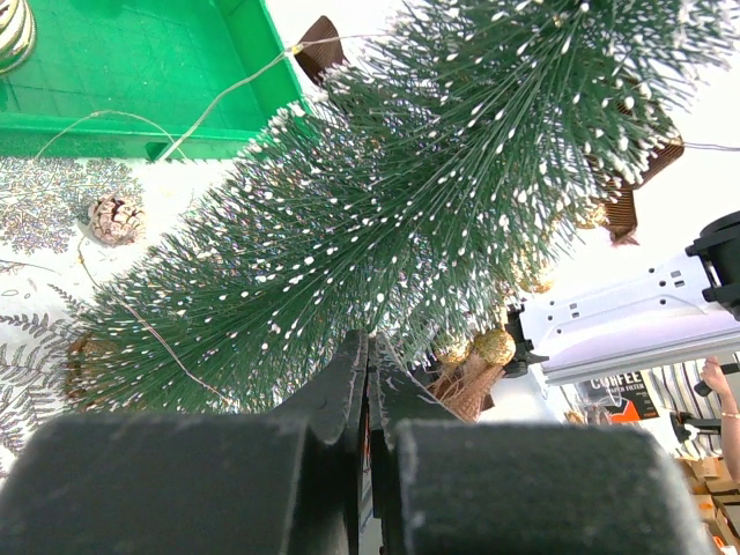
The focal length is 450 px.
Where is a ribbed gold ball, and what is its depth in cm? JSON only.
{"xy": [494, 346], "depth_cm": 56.1}
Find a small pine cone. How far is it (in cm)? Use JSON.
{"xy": [117, 220], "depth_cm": 34.8}
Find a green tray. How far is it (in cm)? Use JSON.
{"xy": [155, 60], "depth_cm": 44.5}
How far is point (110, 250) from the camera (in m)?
0.35
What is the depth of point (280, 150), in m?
0.17
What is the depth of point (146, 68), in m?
0.43
